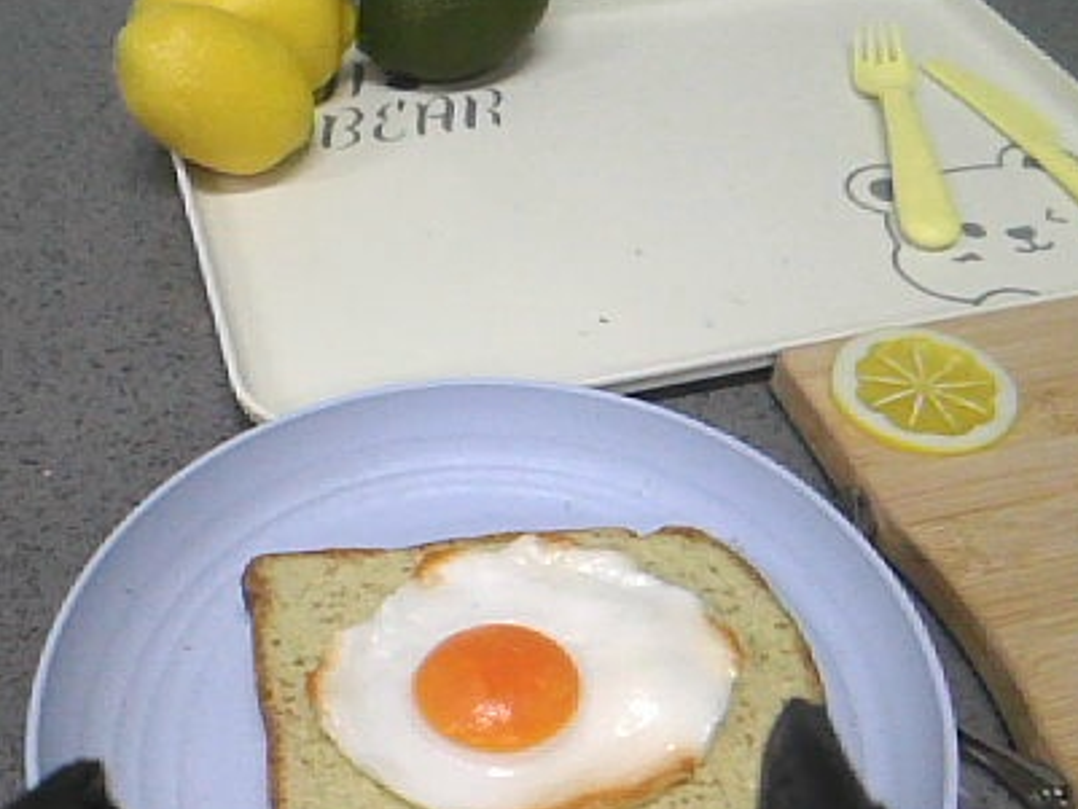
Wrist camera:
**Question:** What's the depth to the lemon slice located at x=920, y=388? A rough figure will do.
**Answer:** Roughly 417 mm.

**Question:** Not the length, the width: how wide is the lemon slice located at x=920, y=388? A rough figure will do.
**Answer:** It measures about 58 mm.

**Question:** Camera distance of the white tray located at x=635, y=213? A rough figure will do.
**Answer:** Maybe 513 mm.

